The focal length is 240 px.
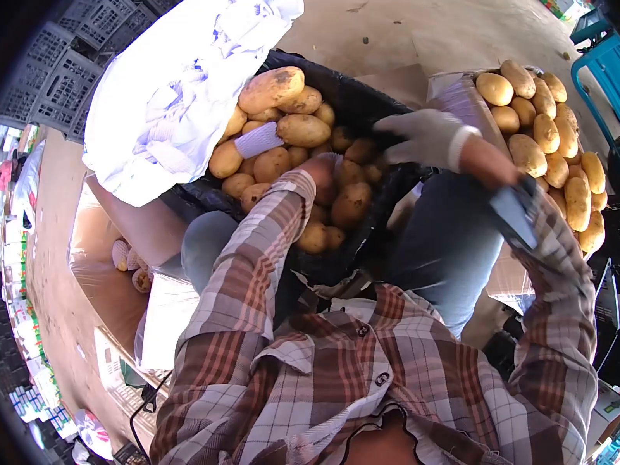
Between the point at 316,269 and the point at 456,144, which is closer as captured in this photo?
the point at 456,144

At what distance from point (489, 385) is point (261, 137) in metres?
0.55

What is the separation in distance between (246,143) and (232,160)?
47mm

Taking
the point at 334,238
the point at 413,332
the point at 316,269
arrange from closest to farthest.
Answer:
1. the point at 413,332
2. the point at 316,269
3. the point at 334,238

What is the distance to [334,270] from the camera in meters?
0.39

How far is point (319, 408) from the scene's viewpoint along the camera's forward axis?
0.491 feet

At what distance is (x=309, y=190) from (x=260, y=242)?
0.408ft

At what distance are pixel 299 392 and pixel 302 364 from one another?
2.8 centimetres

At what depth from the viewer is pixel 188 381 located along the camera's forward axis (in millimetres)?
155

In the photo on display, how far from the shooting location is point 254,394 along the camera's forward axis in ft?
0.50

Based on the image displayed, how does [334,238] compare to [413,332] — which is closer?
[413,332]

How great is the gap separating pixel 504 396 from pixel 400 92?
2.709 ft

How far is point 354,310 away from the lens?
0.29 m

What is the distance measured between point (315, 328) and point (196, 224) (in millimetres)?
253

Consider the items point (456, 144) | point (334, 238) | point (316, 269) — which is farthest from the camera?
point (334, 238)

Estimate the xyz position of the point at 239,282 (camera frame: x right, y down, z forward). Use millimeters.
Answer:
(-73, 50, 235)

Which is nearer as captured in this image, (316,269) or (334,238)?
(316,269)

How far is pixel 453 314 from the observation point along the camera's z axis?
1.011ft

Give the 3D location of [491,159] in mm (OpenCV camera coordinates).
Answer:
(179, -78, 181)

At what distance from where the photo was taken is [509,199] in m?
0.16

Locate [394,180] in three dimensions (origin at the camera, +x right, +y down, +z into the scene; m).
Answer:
(0.139, -0.089, 0.374)

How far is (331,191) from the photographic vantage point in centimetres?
50.7

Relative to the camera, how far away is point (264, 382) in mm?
173
